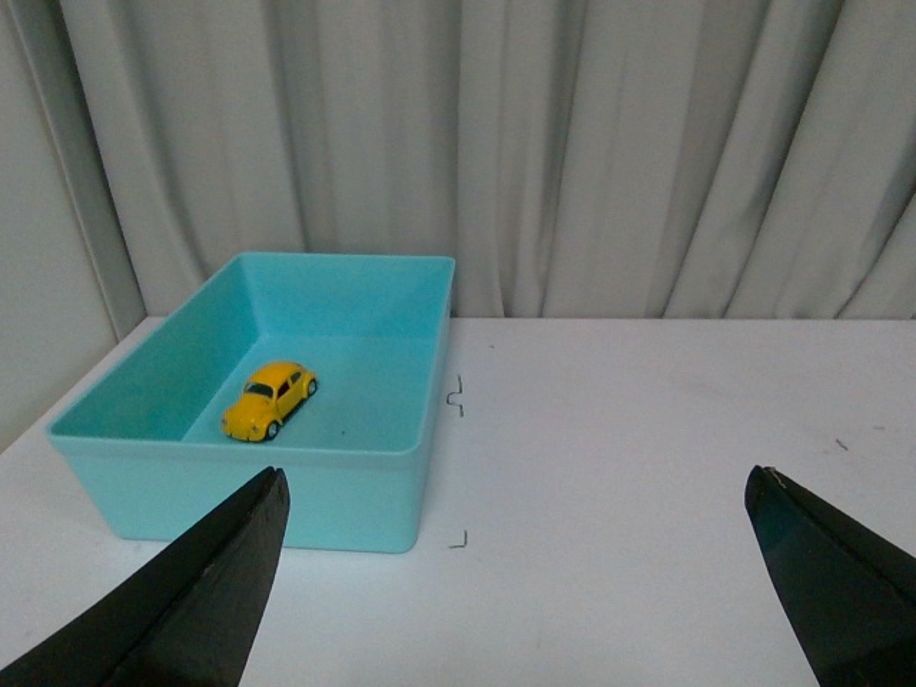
> How far should the hand move laterally to line up with the yellow beetle toy at pixel (268, 401)? No need to be exact.
Left: 17 centimetres
> How far forward of the tool tip is the yellow beetle toy at pixel (268, 401), along the tool axis? No need to be exact.
32 centimetres
